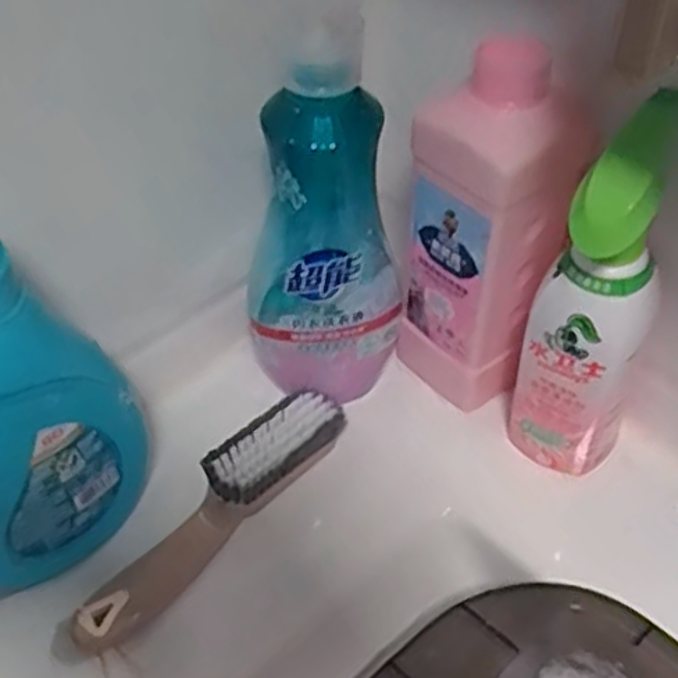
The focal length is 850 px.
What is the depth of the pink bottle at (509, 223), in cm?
51.5
